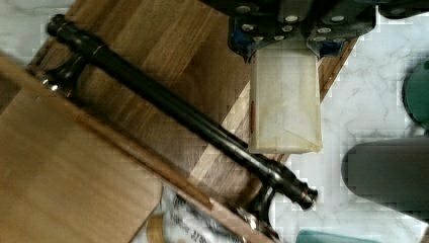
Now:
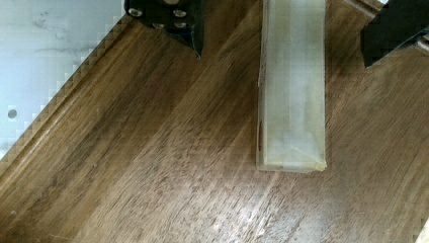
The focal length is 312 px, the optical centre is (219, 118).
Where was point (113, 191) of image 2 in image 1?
[129, 23]
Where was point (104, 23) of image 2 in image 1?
out of view
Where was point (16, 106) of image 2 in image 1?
out of view
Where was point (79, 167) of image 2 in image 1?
[110, 12]
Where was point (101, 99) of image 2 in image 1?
out of view
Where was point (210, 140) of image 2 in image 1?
out of view
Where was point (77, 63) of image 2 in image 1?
out of view
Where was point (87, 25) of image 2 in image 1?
out of view
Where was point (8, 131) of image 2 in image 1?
out of view
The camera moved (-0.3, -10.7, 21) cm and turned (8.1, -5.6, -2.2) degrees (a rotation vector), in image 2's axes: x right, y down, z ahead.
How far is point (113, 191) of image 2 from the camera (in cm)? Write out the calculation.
Match in image 1: (129, 23)
Lens distortion: small
Corrected for the turn = (129, 23) rotated by (-8.1, 5.6, 2.2) degrees = (166, 68)
Disparity in y = 68 - 191 = -123 px
Pixels from centre = 68 - 118 = -50 px
Depth = (focal length * move down - pixels from centre * move ahead) / disparity = (312 * (-10.7) - (-50) * 21) / (-123) = (-3338.4 - (-1050)) / (-123) = -2288.4 / (-123) = 18.6 cm
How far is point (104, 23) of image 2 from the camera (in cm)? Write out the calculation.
Match in image 1: out of view, so can't triangulate
Estimated depth ~ 22.5 cm
